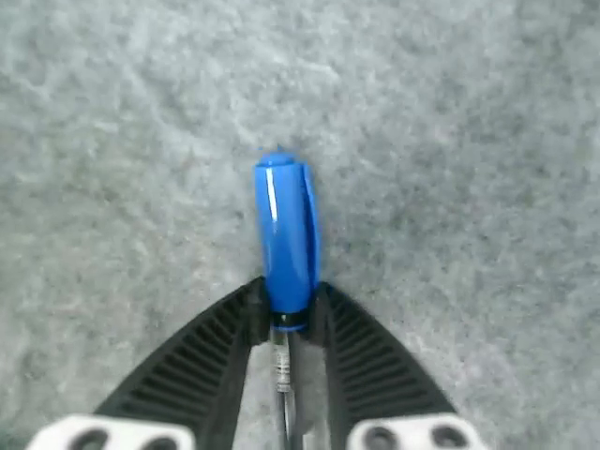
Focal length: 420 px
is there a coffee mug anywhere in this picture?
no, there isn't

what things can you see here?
a pen with a blue cap, two black ribbed gripper fingers with white mounts, and a mottled grey surface.

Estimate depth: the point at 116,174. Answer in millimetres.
119 mm

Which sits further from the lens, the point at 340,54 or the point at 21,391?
The point at 21,391

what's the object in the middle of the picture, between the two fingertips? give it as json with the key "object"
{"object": "pen with a blue cap"}

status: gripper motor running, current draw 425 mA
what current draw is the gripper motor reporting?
the gripper motor is reporting a current draw of 425 mA.

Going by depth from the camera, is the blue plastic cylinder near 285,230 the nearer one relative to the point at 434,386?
No

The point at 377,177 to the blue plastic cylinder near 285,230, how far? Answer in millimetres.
30 mm

